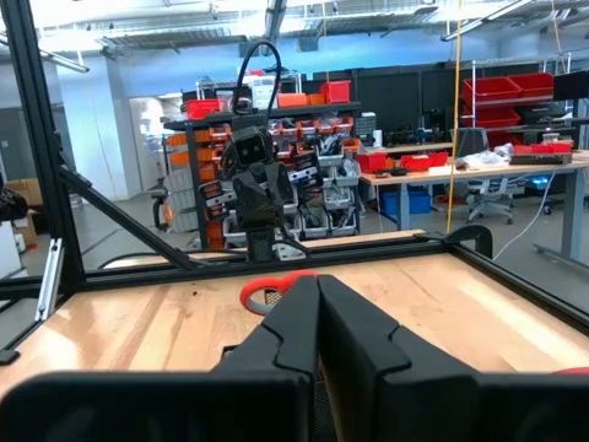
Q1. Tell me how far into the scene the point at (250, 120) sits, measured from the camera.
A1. It's 0.614m away.

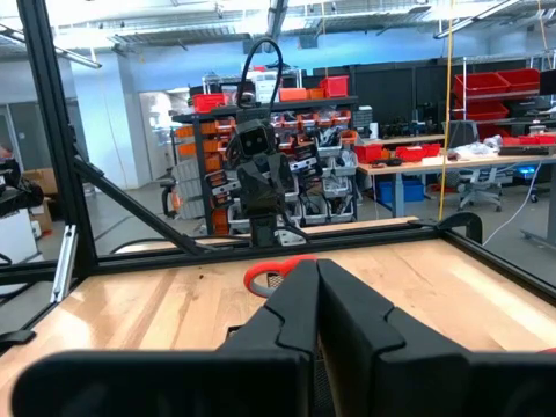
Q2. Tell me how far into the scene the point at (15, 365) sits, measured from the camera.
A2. It's 0.449m away.

